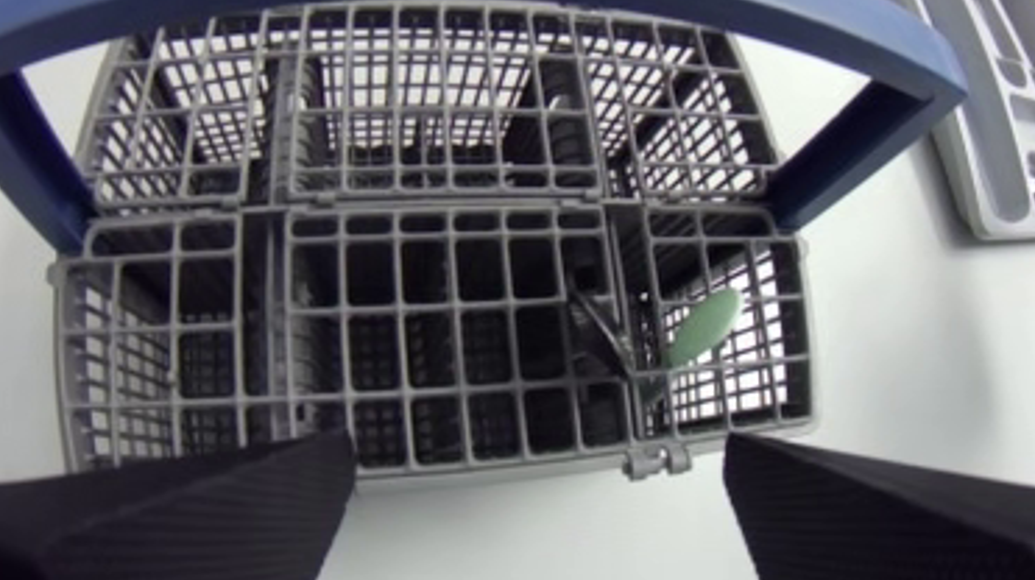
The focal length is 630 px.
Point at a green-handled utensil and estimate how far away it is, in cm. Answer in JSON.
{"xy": [693, 333], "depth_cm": 15.9}
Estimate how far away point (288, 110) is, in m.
0.17
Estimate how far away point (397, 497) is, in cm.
25.6
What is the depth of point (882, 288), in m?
0.35
